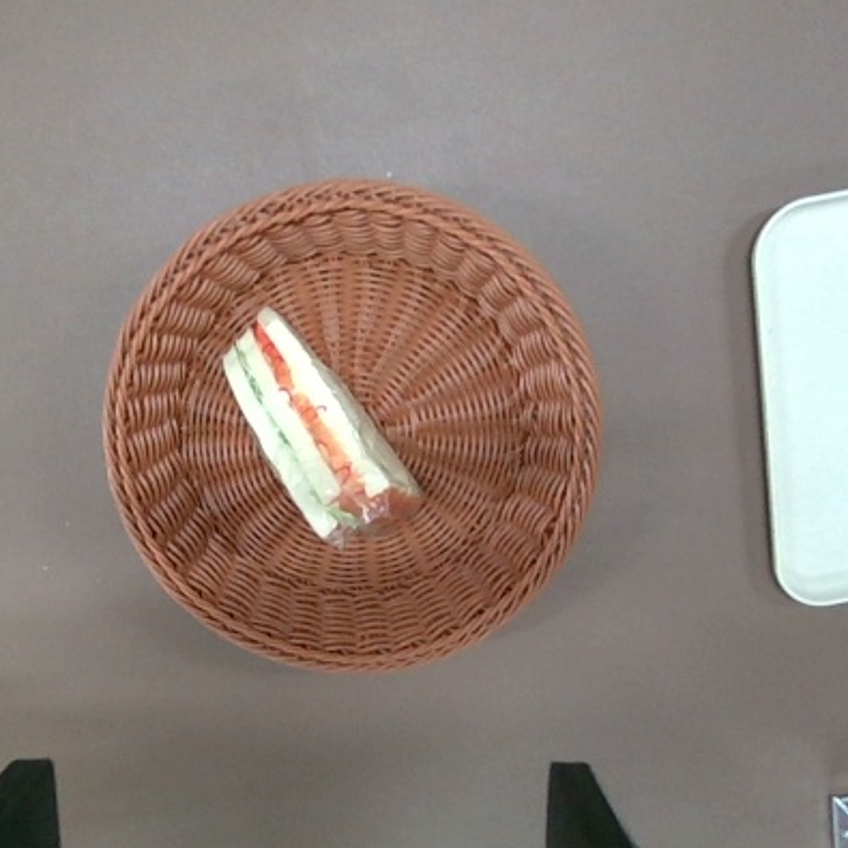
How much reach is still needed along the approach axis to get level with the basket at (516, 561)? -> About 35.6 cm along the axis.
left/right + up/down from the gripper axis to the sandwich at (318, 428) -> Go 1.4 cm to the left and 4.7 cm up.
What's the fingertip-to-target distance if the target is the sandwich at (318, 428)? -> Estimated at 29.7 cm.
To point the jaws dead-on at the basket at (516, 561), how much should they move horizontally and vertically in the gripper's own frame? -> To center the basket at (516, 561) on the tool axis, the gripper moves 10.5 cm to the right and 4.1 cm down.
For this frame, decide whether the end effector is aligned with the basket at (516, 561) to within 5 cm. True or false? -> False.
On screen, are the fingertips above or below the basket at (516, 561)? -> The fingertips appear below the basket at (516, 561) in the shot.
